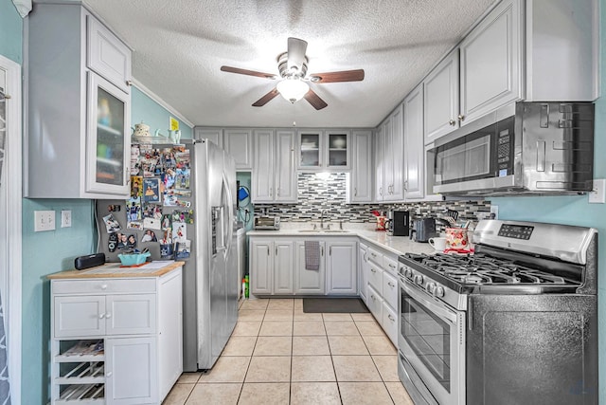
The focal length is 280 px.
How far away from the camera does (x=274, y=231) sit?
12.9ft

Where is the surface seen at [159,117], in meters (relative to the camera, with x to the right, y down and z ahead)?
(-1.56, -0.92, 3.04)

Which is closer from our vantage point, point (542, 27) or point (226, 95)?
point (542, 27)

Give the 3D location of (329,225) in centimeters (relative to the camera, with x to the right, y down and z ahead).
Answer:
(40, 35, 426)

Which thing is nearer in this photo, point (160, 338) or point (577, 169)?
point (577, 169)

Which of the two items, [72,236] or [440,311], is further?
[72,236]

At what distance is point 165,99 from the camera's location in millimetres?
2988

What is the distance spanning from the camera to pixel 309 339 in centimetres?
265

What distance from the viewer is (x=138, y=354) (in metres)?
1.66

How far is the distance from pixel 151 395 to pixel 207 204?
124 centimetres

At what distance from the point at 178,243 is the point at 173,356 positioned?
2.50 feet

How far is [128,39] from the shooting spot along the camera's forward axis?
191cm

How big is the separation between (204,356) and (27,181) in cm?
159

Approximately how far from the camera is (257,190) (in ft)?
13.2

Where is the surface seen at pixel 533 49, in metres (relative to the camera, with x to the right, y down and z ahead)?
(1.08, -0.71, 1.31)

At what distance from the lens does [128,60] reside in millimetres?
1982

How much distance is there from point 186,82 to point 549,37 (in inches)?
101

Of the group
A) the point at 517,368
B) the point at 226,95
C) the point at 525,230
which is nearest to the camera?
the point at 517,368

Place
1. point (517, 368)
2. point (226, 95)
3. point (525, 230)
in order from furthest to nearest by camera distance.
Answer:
point (226, 95)
point (525, 230)
point (517, 368)

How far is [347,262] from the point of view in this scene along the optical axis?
3.71 metres

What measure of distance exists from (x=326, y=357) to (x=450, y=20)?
259 centimetres

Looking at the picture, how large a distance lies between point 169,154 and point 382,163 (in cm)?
264

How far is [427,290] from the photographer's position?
149 cm
